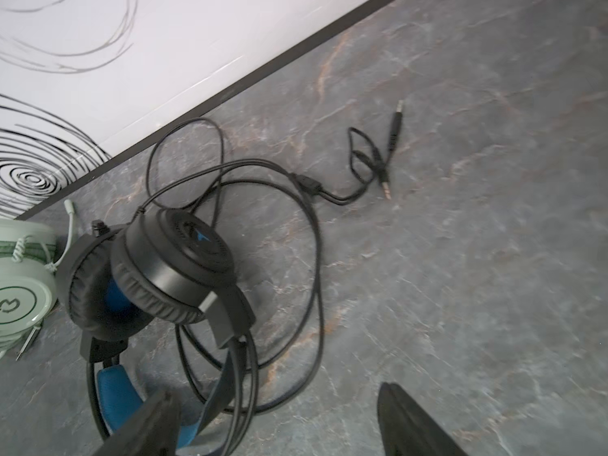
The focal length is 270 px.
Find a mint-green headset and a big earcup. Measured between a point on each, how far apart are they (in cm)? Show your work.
Mint-green headset: pixel (0, 285), depth: about 31.5 cm
Big earcup: pixel (149, 298), depth: about 19.7 cm
Gap across the image: about 22.8 cm
Depth gap = 31.5 - 19.7 = 11.8 cm
Total distance = sqrt(gap across the image^2 + depth gap^2) = sqrt(22.8^2 + 11.8^2) = 25.7 cm
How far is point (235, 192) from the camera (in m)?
0.300
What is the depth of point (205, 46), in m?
0.322
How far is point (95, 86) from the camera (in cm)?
34.4
